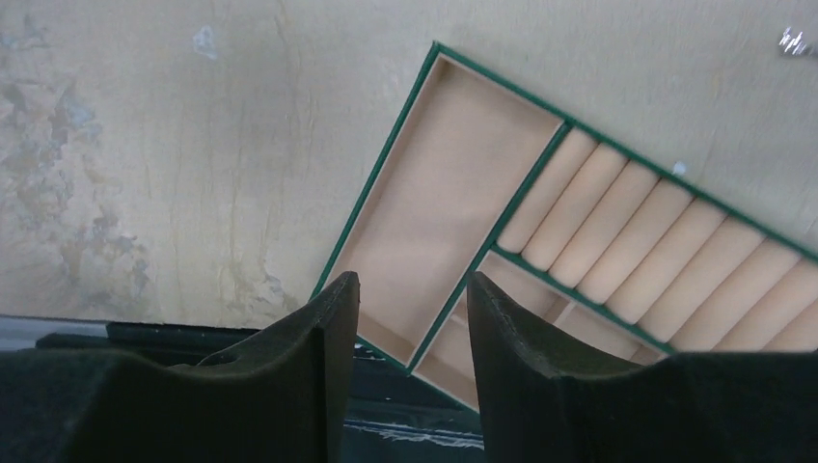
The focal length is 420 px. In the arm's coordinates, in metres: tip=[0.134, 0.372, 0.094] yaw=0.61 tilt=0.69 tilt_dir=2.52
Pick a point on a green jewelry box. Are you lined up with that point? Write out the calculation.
Green jewelry box: pixel (540, 183)
Where the gripper would land if lowered straight down: (456, 228)
Gap right in the picture ≈ 0.043 m
Gap up in the picture ≈ 0.028 m
Picture right, in the arm's axes = (cos(yaw), sin(yaw)) = (cos(0.61), sin(0.61)) = (0.820, 0.573)
Picture up, in the arm's axes = (-sin(yaw), cos(yaw)) = (-0.573, 0.820)
Move = gap right × picture right + gap up × picture up = 0.043 × (0.820, 0.573) + 0.028 × (-0.573, 0.820) = (0.019, 0.048) m
Goal = tip + move = (0.134, 0.372) + (0.019, 0.048) = (0.153, 0.420) m
Distance to move = √(0.019² + 0.048²) = 0.052 m
Lined up (within 0.02 m)? 0.052 ≥ 0.02, so no
